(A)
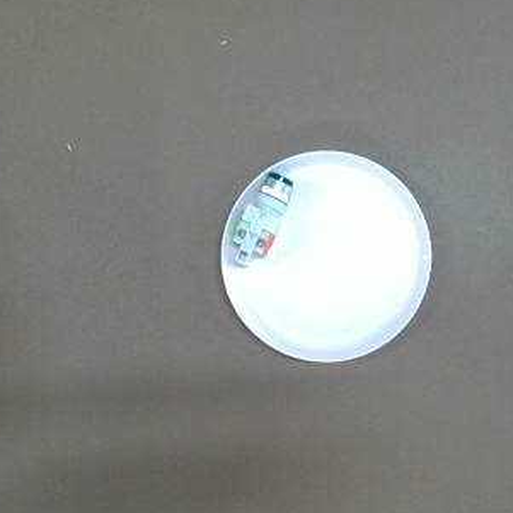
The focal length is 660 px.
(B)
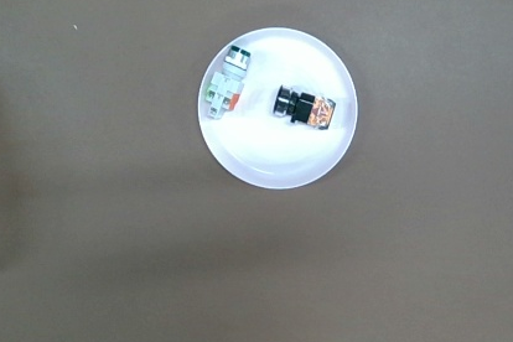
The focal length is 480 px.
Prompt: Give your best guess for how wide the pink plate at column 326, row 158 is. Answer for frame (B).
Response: 18.6 cm

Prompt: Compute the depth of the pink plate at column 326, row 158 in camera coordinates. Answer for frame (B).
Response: 57.8 cm

